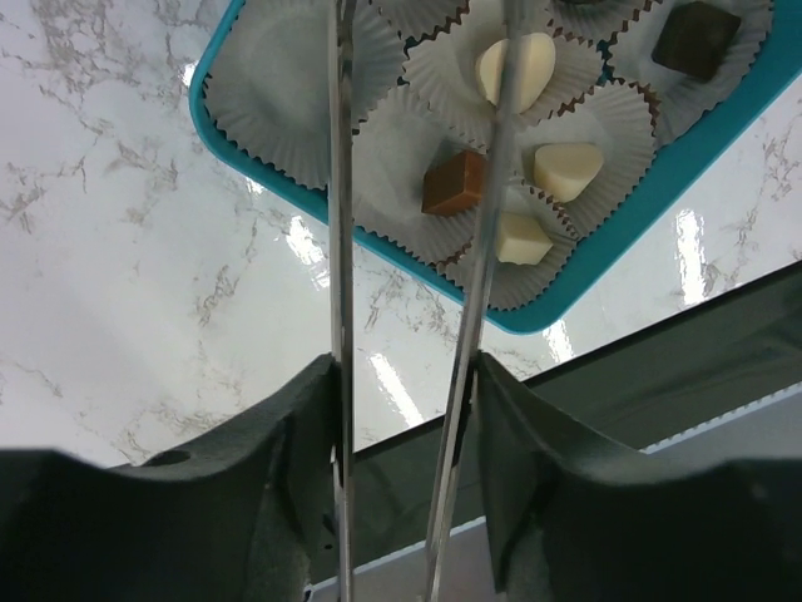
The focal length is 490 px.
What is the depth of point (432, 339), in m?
0.305
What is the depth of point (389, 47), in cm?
19.2
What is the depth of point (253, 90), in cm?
21.0
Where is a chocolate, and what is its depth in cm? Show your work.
Position in the image: (454, 183)
Endpoints: (449, 216), (456, 153)
Size in pixels = √((456 − 449)² + (216 − 153)²) = 63 px
Actual size ≈ 3.0 cm
Distance = focal length × actual size / size in pixels = 490 × 3.0 / 63 = 23.3 cm
